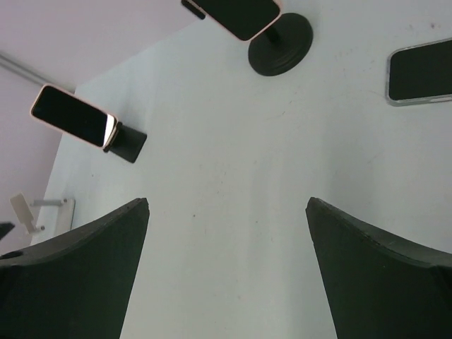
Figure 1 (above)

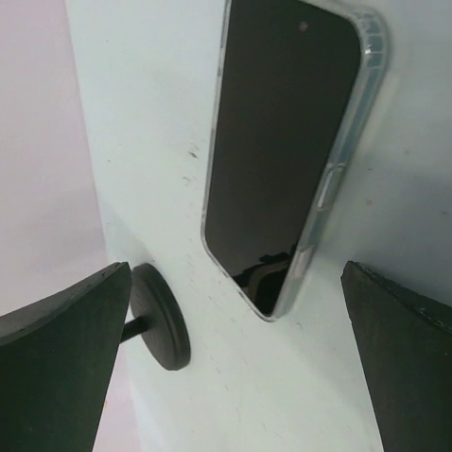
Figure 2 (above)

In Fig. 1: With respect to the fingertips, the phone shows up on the right side of the frame.
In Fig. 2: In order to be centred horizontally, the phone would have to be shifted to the left.
